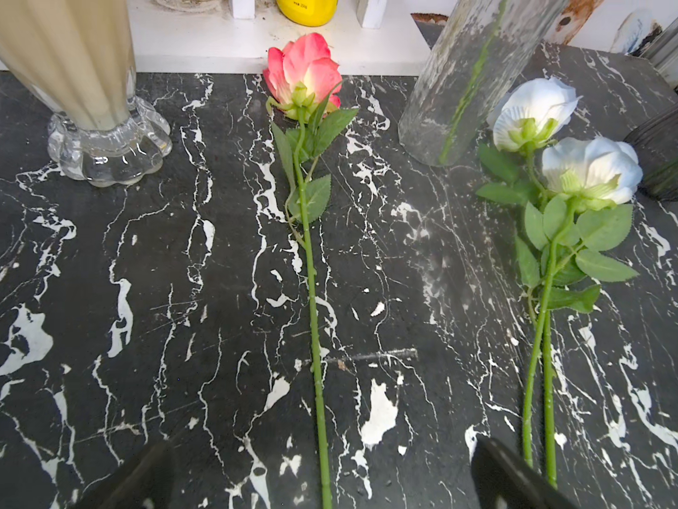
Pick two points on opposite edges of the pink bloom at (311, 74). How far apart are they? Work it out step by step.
True size ≈ 6.8 cm
Edges: (270, 91), (337, 65)
Size in pixels = √((337 - 270)² + (91 - 65)²) = 72 px
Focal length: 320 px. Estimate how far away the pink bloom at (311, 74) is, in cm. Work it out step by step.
Depth = focal length × true size / size in pixels = 320 × 6.8 / 72 = 30.2 cm
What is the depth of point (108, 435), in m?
0.19
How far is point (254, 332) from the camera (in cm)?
23.0
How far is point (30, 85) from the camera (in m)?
0.19
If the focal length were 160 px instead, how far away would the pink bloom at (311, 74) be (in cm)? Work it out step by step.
Depth = focal length × true size / size in pixels = 160 × 6.8 / 72 = 15.1 cm
